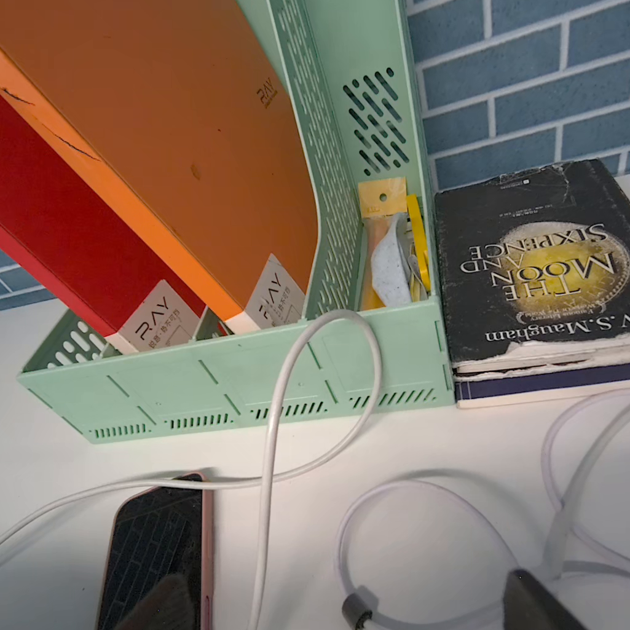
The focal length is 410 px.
How far the fingers are from the green file organizer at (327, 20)?
A) 1.52m
B) 2.92m
C) 0.41m
D) 0.79m
Answer: C
find the forward offset of the phone from the fingertips along the gripper's axis
A) 0.31m
B) 0.14m
C) 0.66m
Answer: B
Give the horizontal offset in the image from the fingertips to the phone.
A) right by 0.12m
B) left by 0.12m
Answer: B
